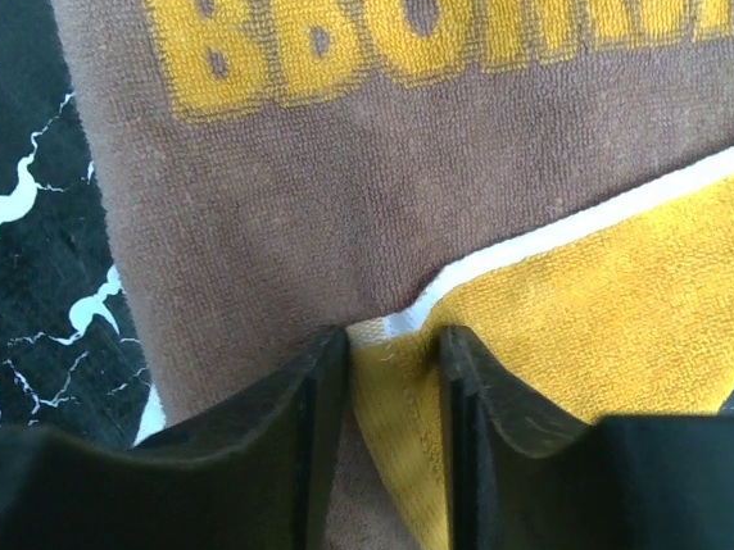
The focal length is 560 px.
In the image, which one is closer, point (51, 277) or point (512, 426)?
point (512, 426)

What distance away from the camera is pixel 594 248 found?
0.461ft

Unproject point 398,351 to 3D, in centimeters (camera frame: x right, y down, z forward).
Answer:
(0.9, 2.0, 14.8)

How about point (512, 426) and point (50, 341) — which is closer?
point (512, 426)

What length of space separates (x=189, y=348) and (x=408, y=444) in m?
0.064

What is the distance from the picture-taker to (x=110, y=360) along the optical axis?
160 millimetres

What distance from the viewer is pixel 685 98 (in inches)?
5.26

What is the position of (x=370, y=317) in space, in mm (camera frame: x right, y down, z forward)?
(1, 11, 149)

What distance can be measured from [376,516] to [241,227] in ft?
0.293

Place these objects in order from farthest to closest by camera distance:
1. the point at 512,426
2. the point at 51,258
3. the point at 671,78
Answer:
1. the point at 51,258
2. the point at 671,78
3. the point at 512,426

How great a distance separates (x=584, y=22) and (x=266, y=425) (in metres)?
0.118

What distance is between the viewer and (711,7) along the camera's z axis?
0.423 ft

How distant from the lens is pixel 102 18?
13.3 cm

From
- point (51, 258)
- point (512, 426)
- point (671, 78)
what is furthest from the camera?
point (51, 258)

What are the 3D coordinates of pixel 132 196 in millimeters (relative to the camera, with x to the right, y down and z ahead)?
(-57, -19, 142)

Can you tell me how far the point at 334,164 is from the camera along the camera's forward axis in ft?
0.463

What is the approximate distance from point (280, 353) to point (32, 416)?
0.073 m

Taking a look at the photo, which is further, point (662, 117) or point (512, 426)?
point (662, 117)

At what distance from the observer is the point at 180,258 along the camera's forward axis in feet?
0.476

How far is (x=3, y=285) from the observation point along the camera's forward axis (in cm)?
15.7

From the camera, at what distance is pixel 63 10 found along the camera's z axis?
134mm

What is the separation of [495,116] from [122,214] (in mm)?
96
